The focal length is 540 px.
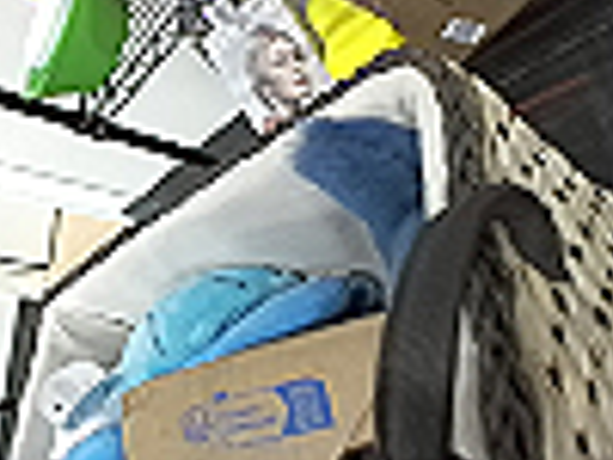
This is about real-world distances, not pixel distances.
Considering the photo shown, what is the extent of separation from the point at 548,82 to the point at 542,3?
23.5 cm

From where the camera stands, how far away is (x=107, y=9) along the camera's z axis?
2.081 ft

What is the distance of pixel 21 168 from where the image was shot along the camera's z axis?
154.4 cm

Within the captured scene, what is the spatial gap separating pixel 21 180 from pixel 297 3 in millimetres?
1168

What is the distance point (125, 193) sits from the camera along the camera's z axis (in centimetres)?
175.2

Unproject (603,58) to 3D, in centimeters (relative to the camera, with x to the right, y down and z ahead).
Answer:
(44.2, -25.5, 78.9)

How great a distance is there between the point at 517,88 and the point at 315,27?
36.3 centimetres

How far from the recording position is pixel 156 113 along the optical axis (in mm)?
1428

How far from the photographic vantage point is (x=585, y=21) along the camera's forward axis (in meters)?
0.601

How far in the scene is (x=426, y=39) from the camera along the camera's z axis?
0.667 m

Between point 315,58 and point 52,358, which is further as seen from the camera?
point 315,58

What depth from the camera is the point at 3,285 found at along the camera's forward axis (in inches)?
103.44

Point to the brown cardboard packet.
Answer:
[248, 414]

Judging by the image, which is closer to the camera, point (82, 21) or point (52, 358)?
point (52, 358)

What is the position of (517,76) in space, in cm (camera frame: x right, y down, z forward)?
(26.6, -19.3, 66.8)

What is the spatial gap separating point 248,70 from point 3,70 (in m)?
0.681

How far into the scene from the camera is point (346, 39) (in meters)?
0.714
